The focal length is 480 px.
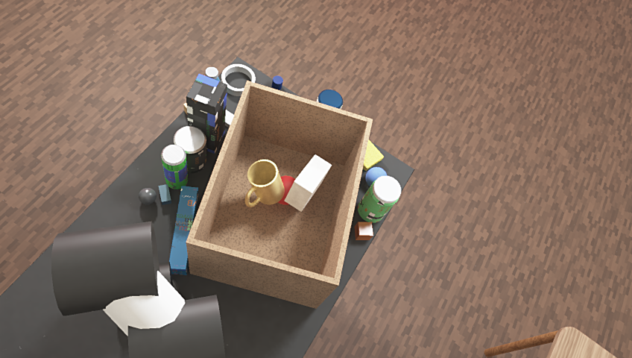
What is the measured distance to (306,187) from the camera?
107.8 cm

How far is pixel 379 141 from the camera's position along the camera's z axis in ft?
6.91

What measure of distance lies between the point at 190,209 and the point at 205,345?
0.58 m

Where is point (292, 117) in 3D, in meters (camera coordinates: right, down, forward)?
(-0.056, -0.148, 1.162)

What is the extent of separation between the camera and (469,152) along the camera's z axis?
2.18 meters

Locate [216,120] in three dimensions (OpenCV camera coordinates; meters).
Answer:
(-0.230, -0.135, 1.120)

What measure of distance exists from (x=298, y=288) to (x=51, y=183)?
1196mm

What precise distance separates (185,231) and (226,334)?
245 millimetres

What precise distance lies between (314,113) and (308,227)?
28.2 cm

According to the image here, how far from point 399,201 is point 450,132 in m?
0.46

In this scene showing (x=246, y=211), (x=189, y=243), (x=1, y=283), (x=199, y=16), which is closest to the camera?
(x=189, y=243)

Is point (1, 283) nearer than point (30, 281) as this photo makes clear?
No

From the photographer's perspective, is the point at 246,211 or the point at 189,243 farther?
the point at 246,211

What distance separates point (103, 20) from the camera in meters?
2.11

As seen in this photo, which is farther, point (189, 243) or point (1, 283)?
point (1, 283)

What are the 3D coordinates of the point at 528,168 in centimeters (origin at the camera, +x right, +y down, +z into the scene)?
(96.6, -4.6, 220.0)

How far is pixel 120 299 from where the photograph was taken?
0.56 m

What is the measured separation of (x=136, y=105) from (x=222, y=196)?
96.9cm

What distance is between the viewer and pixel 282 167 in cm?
126.2

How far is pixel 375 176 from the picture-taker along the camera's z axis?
124.7cm

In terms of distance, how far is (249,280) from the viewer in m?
1.04

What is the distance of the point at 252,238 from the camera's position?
1162mm

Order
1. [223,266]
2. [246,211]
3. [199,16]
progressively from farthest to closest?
[199,16], [246,211], [223,266]
